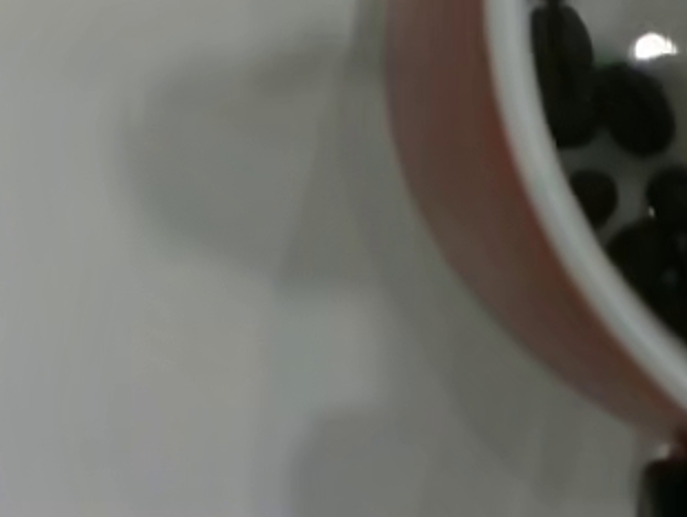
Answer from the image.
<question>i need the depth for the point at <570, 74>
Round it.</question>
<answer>18 centimeters</answer>
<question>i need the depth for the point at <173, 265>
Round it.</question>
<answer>19 centimeters</answer>
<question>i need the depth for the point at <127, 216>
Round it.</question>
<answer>19 centimeters</answer>
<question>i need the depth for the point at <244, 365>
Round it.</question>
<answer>19 centimeters</answer>
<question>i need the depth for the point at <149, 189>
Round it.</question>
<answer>19 centimeters</answer>
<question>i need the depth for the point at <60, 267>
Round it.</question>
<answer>19 centimeters</answer>
